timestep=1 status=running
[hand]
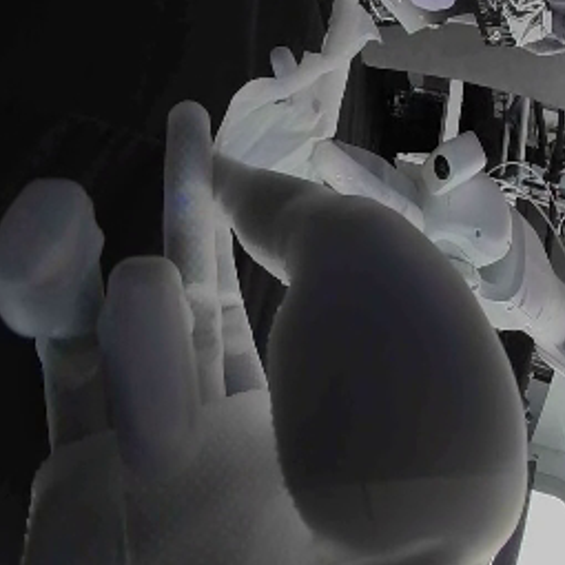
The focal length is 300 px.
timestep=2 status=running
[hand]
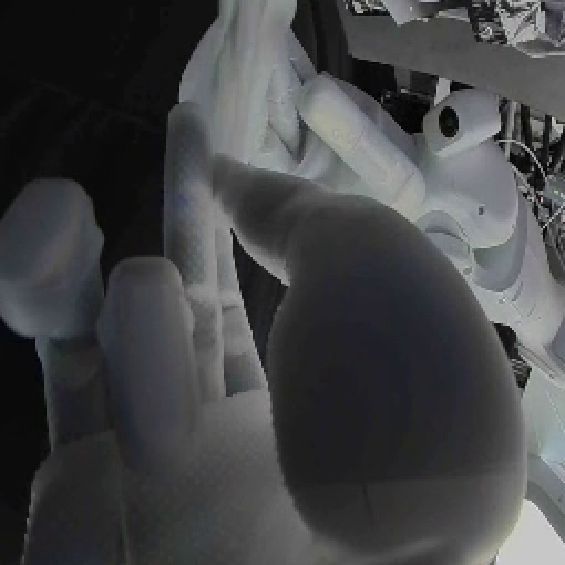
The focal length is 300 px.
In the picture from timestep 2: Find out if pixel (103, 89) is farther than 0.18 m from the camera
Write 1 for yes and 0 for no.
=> 1
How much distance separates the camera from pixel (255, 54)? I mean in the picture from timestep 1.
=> 0.746 m
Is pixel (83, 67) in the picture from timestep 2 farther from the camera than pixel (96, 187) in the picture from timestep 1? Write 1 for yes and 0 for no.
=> 0
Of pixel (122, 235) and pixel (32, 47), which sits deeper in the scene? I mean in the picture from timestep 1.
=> pixel (122, 235)
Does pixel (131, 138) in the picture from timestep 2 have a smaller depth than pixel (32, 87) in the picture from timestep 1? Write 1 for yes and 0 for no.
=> 0
